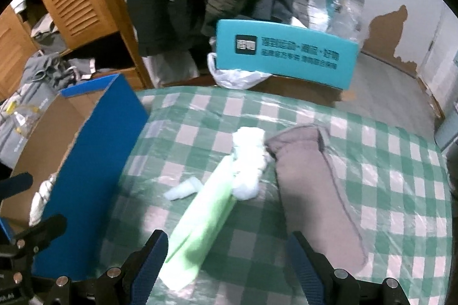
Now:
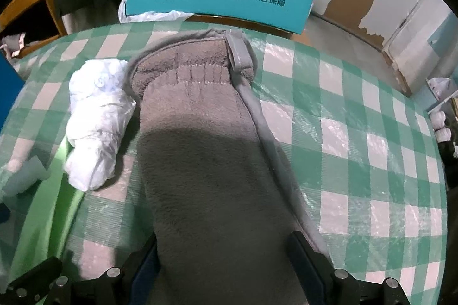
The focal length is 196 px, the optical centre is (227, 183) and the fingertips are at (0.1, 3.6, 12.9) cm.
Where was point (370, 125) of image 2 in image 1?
[391, 165]
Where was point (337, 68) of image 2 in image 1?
[372, 129]
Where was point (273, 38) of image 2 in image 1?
[335, 111]
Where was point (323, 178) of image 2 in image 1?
[362, 198]
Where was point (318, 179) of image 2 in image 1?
[360, 199]
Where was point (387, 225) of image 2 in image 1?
[402, 227]
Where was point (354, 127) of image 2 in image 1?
[381, 167]
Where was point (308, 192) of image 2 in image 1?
[354, 206]
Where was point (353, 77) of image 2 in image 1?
[382, 134]
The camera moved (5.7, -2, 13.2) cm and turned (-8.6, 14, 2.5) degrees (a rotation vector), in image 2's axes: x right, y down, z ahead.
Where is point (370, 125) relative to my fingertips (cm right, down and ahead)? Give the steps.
Same point in image 1: (391, 165)
Lens distortion: too large to triangulate
Depth ≈ 16.1 cm
Right of the camera ≈ 15.2 cm
Down from the camera ≈ -6.2 cm
From the fingertips = (right, down, depth) - fingertips = (15.2, -6.2, 16.1) - (0.1, 3.6, 12.9) = (15.1, -9.8, 3.2) cm
Between the fingers? no
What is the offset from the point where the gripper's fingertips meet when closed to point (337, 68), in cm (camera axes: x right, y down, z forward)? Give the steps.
Same point in image 1: (372, 129)
Lens distortion: too large to triangulate
Depth ≈ 16.1 cm
Right of the camera ≈ 12.0 cm
Down from the camera ≈ -12.5 cm
From the fingertips = (right, down, depth) - fingertips = (12.0, -12.5, 16.1) - (0.1, 3.6, 12.9) = (11.9, -16.1, 3.2) cm
Between the fingers? no
